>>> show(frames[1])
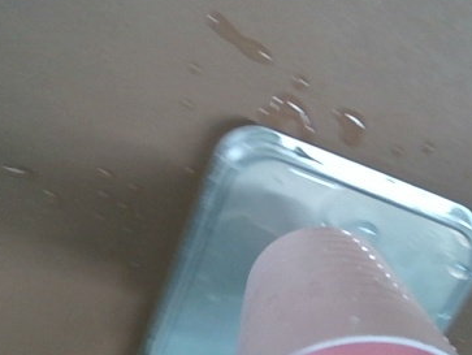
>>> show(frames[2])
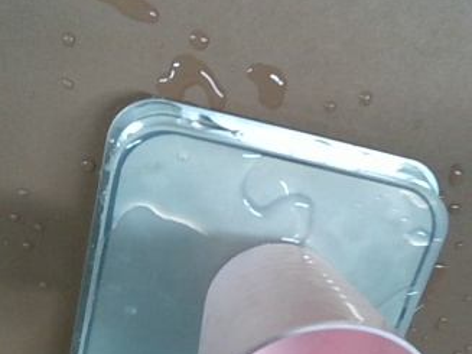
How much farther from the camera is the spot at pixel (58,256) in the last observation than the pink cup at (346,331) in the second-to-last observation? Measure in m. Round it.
0.14 meters
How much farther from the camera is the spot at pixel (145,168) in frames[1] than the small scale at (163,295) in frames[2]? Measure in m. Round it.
0.04 meters
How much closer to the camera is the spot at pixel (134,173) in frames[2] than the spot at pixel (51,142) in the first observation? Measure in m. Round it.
0.05 meters
